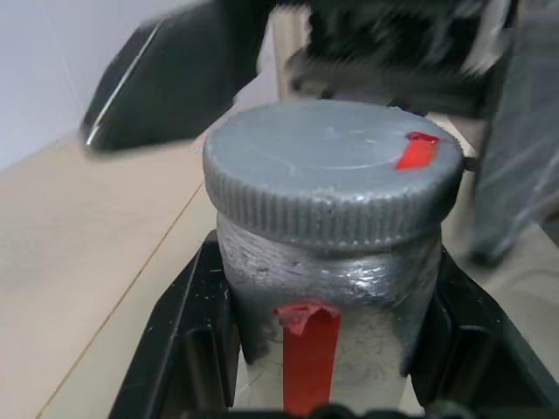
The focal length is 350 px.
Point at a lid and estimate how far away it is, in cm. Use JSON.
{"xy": [301, 170], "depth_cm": 5.4}
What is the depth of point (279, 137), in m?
0.063
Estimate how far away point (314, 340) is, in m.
0.060
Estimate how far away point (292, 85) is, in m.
0.106
